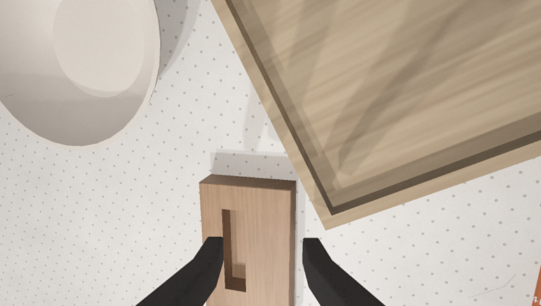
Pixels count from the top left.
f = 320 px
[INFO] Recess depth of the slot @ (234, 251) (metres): 0.013 metres
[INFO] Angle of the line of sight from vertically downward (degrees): 20°
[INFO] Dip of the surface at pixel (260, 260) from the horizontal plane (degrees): 0°
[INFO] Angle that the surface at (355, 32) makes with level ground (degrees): 0°
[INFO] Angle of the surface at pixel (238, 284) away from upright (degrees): 0°
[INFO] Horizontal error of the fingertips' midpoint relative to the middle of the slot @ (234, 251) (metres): 0.035 metres
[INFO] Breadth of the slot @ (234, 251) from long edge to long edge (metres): 0.015 metres
